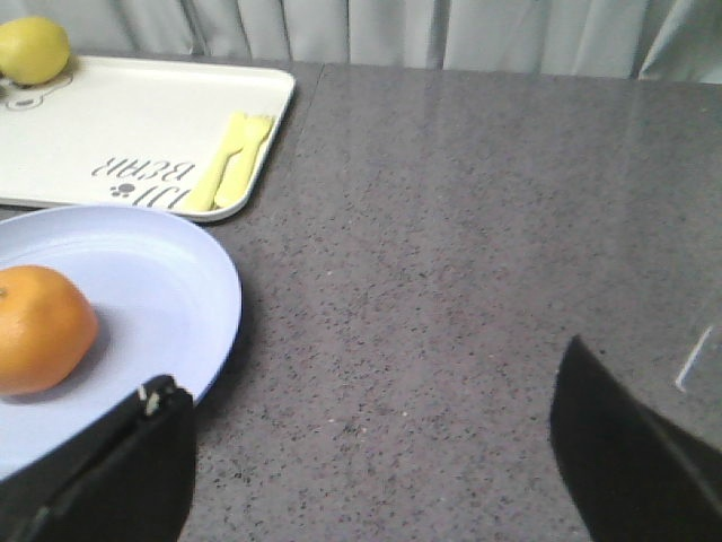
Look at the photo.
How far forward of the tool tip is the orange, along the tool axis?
17.1 centimeters.
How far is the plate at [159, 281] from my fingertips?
30.5 centimeters.
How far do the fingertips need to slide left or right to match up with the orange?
17.0 centimeters left.
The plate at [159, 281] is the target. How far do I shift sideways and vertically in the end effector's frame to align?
14.2 centimeters left; 8.0 centimeters down.
